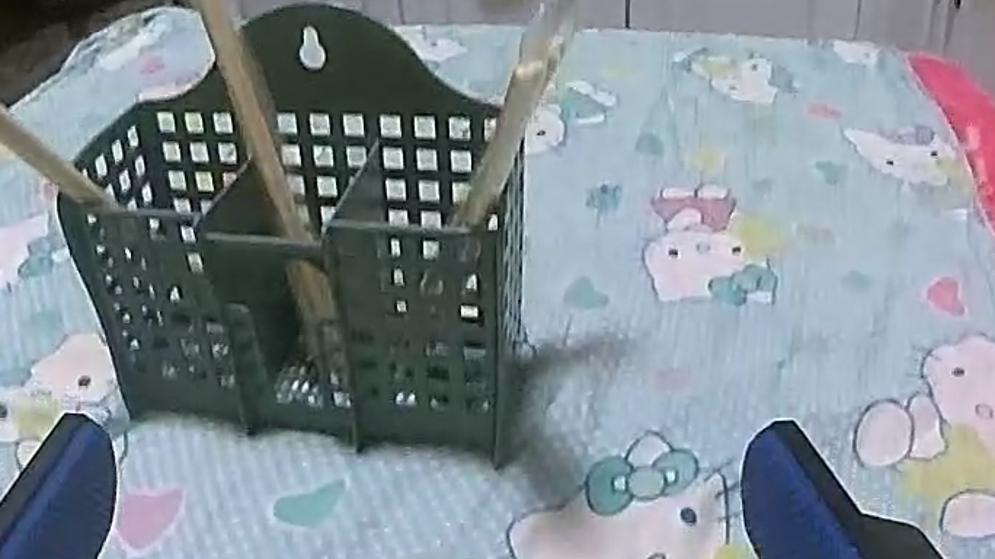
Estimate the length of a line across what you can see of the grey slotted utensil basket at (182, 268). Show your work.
Actual size ~ 17.6 cm
Edges: (275, 426), (323, 5)
Size in the image = sqrt((323 - 275)**2 + (426 - 5)**2) = 424 px
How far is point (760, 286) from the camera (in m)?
0.430
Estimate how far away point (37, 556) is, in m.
0.085
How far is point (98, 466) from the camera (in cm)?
10.3
